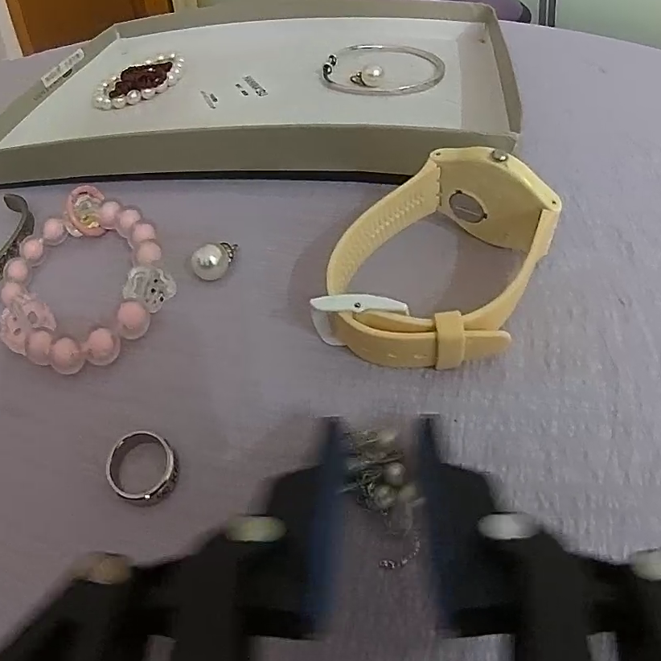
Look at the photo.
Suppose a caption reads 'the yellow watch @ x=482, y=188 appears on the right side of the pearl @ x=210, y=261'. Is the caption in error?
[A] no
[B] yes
A
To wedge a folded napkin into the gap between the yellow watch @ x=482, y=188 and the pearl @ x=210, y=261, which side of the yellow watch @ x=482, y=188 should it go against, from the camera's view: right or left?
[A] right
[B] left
B
